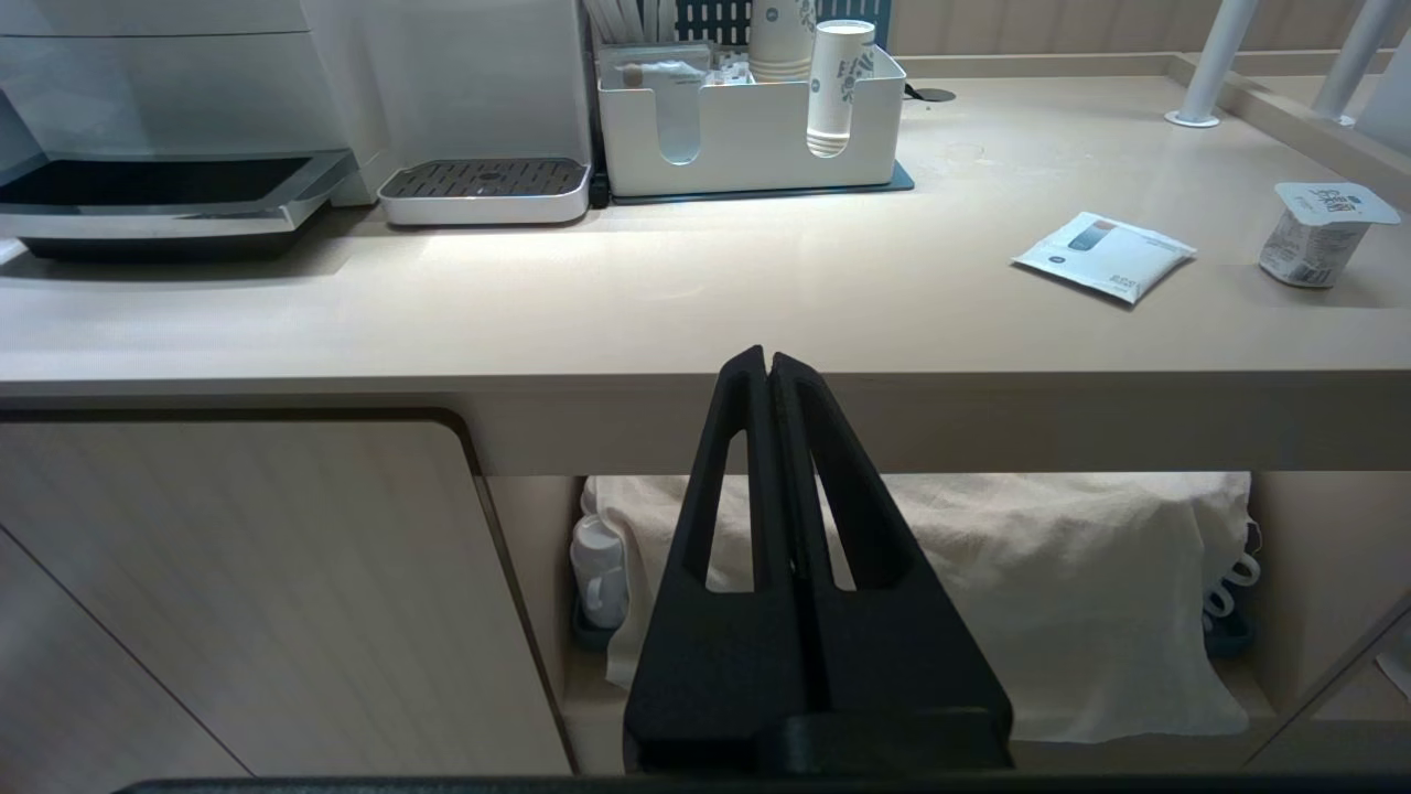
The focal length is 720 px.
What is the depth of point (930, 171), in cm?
73.7
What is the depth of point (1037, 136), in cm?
81.7
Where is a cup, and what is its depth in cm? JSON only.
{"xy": [1317, 235], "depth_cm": 51.9}
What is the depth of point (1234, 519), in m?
0.765
